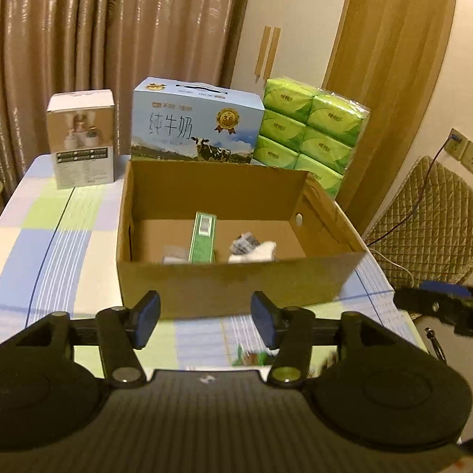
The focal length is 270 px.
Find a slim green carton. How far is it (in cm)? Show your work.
Position in the image: (203, 237)
Opposite edges: (191, 237), (214, 238)
Size in the image = √((214 − 191)² + (238 − 237)²) = 23 px
Actual size ≈ 3.1 cm
Distance from the camera = focal length × actual size / size in the image = 270 × 3.1 / 23 = 36.4 cm
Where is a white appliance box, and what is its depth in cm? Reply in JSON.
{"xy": [83, 138], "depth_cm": 47.2}
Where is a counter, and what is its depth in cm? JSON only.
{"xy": [43, 254], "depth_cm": 40.1}
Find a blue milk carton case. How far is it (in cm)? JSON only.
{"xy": [195, 122], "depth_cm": 53.0}
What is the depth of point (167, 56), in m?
1.137
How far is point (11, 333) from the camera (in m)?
0.291
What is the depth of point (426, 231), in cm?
70.5
